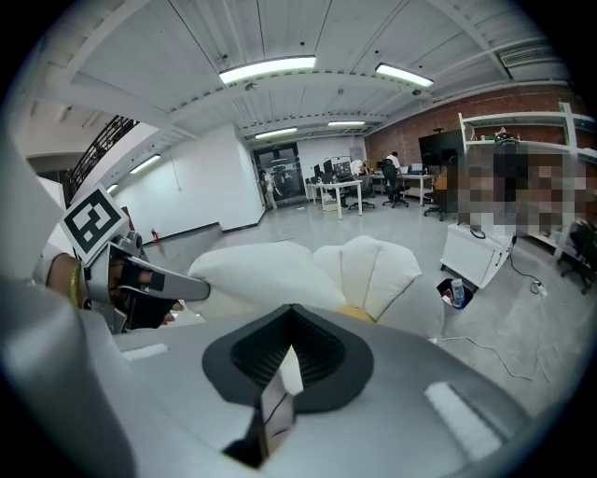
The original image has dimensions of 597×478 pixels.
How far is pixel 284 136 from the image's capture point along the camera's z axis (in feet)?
14.519

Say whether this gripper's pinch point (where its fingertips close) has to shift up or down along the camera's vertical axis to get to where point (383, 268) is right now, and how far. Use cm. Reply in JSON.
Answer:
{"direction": "down", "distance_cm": 9.7}

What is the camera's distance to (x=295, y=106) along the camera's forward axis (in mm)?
2843

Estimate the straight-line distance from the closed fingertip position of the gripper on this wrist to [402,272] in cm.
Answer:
61.7

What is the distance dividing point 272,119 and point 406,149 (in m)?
4.184

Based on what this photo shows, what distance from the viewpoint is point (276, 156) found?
15.585 feet

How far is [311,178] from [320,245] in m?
3.181

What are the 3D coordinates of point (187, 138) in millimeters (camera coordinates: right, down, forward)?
(-2955, -2632, 2762)

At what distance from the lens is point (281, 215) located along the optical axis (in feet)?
14.035

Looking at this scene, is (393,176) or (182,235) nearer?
(393,176)

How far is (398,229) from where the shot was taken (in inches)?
79.70

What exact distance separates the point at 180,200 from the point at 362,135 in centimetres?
696.7

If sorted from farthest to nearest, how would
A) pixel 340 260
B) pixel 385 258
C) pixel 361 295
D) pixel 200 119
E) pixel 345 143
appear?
pixel 345 143
pixel 200 119
pixel 340 260
pixel 361 295
pixel 385 258

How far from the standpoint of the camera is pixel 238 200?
11.437ft

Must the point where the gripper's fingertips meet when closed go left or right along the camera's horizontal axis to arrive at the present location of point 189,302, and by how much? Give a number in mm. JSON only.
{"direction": "left", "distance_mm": 133}

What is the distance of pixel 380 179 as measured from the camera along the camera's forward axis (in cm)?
458.6

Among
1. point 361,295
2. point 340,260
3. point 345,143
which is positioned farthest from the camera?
point 345,143

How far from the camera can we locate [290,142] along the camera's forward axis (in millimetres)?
4635

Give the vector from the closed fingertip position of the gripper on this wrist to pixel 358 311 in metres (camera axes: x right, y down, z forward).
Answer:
(0.342, 0.354, 0.568)

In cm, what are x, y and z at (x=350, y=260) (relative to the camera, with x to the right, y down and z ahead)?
(29.7, 13.2, 74.9)

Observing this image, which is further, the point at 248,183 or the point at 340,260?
the point at 248,183

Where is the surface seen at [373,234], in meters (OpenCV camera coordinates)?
(1.199, -0.023, 2.039)

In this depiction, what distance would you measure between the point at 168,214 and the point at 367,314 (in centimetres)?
506.4

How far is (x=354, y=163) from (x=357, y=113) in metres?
2.125

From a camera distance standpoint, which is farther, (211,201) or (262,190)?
(262,190)

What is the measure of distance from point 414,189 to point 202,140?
19.548 ft

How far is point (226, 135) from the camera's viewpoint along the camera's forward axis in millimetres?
2928
